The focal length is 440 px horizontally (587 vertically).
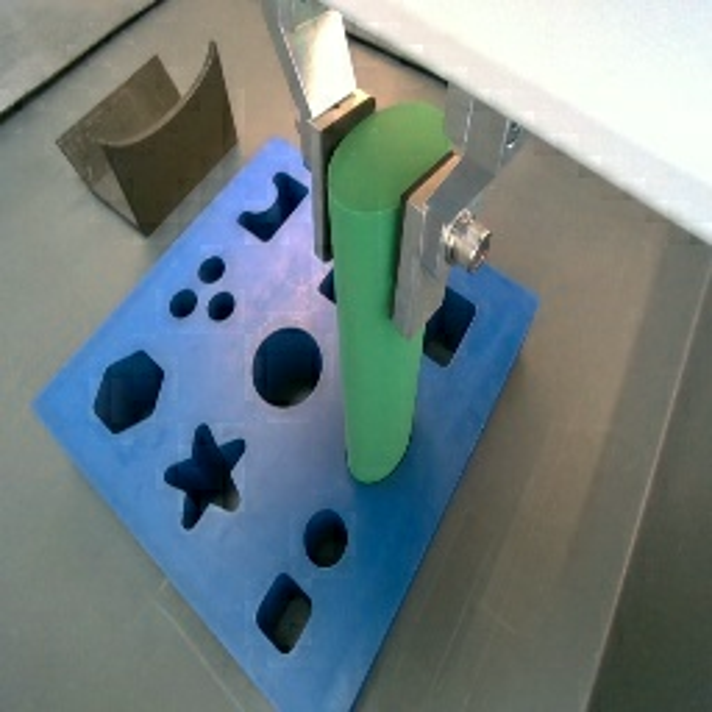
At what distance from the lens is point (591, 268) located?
1.125 feet

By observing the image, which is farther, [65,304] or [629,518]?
[65,304]

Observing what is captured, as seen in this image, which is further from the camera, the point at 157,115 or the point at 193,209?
the point at 157,115

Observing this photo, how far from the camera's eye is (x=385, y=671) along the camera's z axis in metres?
0.239

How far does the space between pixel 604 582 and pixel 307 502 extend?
178 millimetres

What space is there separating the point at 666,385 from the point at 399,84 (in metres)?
0.320

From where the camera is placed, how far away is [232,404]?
0.254 m

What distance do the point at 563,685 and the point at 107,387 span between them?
0.966 ft

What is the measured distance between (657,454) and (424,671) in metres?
0.184

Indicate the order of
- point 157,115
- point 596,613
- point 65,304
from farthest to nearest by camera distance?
point 157,115, point 65,304, point 596,613

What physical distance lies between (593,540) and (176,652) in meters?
0.251

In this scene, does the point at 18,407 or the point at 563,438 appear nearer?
the point at 563,438

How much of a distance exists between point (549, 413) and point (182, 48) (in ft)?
1.602

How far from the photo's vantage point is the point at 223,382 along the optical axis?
0.261m

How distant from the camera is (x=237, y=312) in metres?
0.281

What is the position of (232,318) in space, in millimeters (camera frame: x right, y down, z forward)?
(-74, -20, 280)

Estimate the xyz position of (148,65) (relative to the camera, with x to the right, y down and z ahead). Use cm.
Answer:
(-19.6, -21.8, 42.6)

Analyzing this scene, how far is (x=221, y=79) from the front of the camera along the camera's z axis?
0.384 m

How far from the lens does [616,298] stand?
33.0 centimetres

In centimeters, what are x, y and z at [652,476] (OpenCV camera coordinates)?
(19.4, 5.6, 27.5)

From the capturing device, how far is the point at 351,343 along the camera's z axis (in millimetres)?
165

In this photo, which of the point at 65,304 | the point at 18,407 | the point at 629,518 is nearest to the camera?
the point at 629,518

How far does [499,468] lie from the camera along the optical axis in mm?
282
